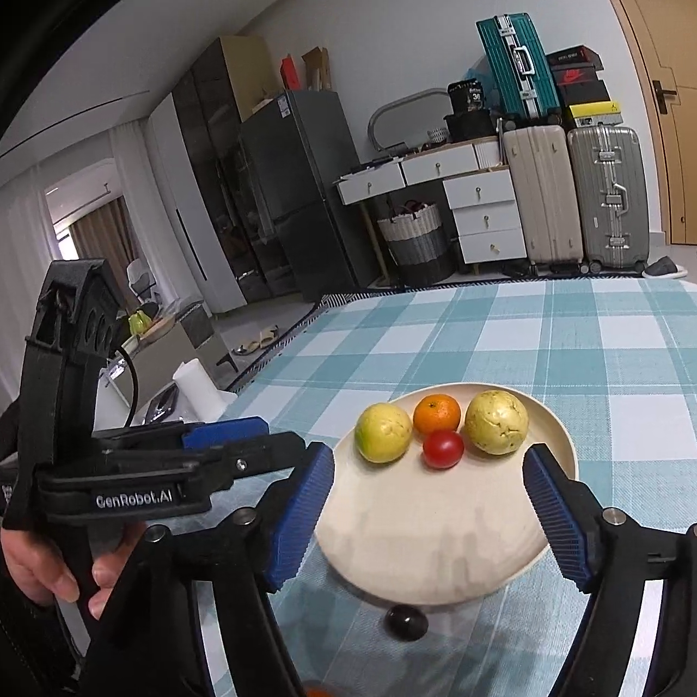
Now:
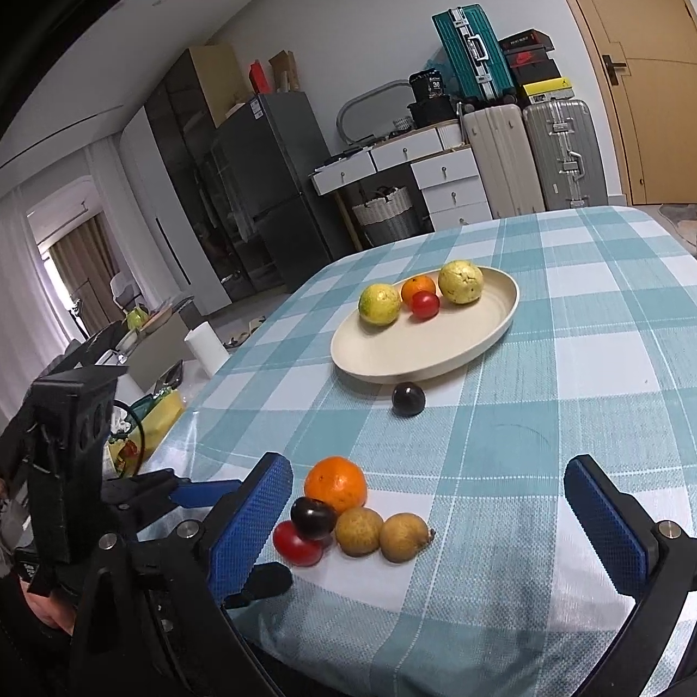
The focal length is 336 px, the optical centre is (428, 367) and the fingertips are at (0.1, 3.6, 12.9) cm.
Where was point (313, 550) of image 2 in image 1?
out of view
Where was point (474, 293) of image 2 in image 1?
[514, 446]
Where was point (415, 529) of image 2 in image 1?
out of view
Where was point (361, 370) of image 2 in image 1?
[352, 557]
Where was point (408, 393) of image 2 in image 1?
[407, 621]
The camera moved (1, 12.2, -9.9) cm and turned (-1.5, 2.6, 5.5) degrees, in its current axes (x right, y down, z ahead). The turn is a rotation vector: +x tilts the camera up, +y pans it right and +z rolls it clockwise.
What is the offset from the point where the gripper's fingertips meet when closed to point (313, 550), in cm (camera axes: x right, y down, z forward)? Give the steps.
Match in image 1: out of view, so can't triangulate
Estimated depth ≈ 16.5 cm
Right of the camera ≈ -6.7 cm
Down from the camera ≈ 10.6 cm
Offset = (right, down, depth) - fingertips = (-6.7, 10.6, 16.5) - (0.1, 3.6, 12.9) = (-6.8, 7.0, 3.6) cm
Between the fingers? no
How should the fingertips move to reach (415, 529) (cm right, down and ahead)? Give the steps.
Match in image 1: out of view, so can't triangulate
Estimated depth ≈ 15.5 cm
Right of the camera ≈ -0.7 cm
Down from the camera ≈ 8.2 cm
Offset = (right, down, depth) - fingertips = (-0.7, 8.2, 15.5) - (0.1, 3.6, 12.9) = (-0.8, 4.6, 2.6) cm
Between the fingers? no
